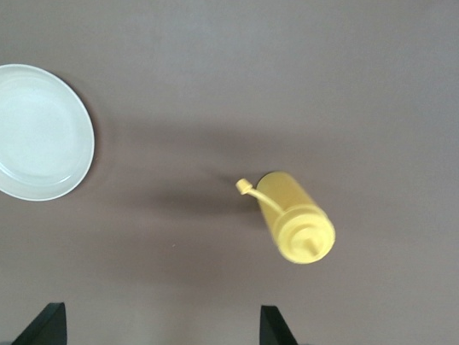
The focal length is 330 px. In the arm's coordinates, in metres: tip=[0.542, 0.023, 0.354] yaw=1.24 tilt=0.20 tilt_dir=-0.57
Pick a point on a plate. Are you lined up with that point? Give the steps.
Plate: at (27, 137)
Where the gripper would land: (189, 159)
Error right in the picture ≈ -0.246 m
Error up in the picture ≈ 0.035 m
Picture right, in the arm's axes = (cos(yaw), sin(yaw)) = (cos(1.24), sin(1.24)) = (0.325, 0.946)
Picture up, in the arm's axes = (-sin(yaw), cos(yaw)) = (-0.946, 0.325)
Move = error right × picture right + error up × picture up = -0.246 × (0.325, 0.946) + 0.035 × (-0.946, 0.325) = (-0.113, -0.221) m
New position = tip + move = (0.542, 0.023) + (-0.113, -0.221) = (0.429, -0.198) m
Length of the move = √((-0.113)² + (-0.221)²) = 0.248 m
Lined up (within 0.02 m)? 0.248 ≥ 0.02, so no
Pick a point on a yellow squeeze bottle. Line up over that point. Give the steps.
Yellow squeeze bottle: at (302, 230)
Where the gripper would land: (189, 159)
Error right in the picture ≈ 0.125 m
Error up in the picture ≈ -0.041 m
Picture right, in the arm's axes = (cos(yaw), sin(yaw)) = (cos(1.24), sin(1.24)) = (0.325, 0.946)
Picture up, in the arm's axes = (-sin(yaw), cos(yaw)) = (-0.946, 0.325)
Move = error right × picture right + error up × picture up = 0.125 × (0.325, 0.946) + (-0.041) × (-0.946, 0.325) = (0.079, 0.105) m
New position = tip + move = (0.542, 0.023) + (0.079, 0.105) = (0.621, 0.128) m
Length of the move = √(0.079² + 0.105²) = 0.131 m
Lined up already (within 0.02 m)? 0.131 ≥ 0.02, so no
